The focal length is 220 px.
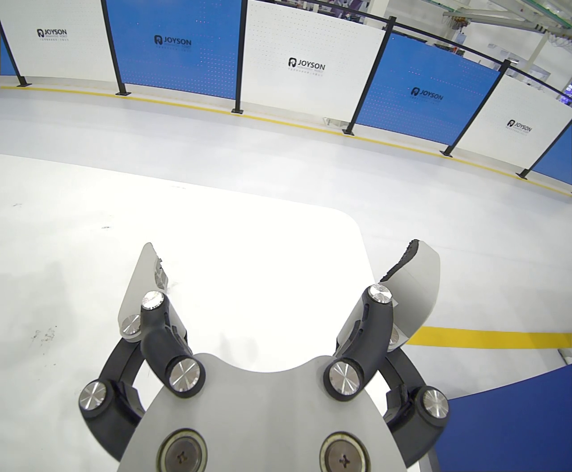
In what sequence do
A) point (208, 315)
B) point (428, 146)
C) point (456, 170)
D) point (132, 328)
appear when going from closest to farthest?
1. point (132, 328)
2. point (208, 315)
3. point (456, 170)
4. point (428, 146)

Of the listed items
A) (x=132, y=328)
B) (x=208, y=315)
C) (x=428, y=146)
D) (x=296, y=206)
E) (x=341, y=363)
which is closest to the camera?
(x=341, y=363)

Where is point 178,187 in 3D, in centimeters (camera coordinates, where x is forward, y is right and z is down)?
(42.5, -18.8, -8.1)

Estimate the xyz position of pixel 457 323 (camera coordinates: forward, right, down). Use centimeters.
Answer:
(107.0, 99.8, 51.2)

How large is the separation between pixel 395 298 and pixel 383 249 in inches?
55.67

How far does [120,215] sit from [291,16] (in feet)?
8.007

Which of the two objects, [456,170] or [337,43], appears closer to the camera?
[337,43]

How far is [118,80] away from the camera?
2.187 metres

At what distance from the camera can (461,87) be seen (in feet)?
7.049

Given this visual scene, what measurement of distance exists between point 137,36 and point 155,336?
2936 mm

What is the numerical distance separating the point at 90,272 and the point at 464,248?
80.73 inches

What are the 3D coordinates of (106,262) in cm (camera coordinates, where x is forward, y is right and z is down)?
(29.6, -23.1, 4.7)

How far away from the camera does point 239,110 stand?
2.358 m

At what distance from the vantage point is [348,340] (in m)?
0.076

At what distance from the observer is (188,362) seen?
60mm

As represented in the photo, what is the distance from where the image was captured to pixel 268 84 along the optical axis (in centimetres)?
219.3

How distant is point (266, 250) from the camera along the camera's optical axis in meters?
0.350

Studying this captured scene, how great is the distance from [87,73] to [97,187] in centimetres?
290.0

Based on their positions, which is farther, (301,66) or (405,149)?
(405,149)

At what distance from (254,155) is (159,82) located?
4.762ft

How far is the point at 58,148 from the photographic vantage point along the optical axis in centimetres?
150.2

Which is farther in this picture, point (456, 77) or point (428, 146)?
point (428, 146)

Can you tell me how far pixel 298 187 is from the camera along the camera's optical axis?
5.287 ft
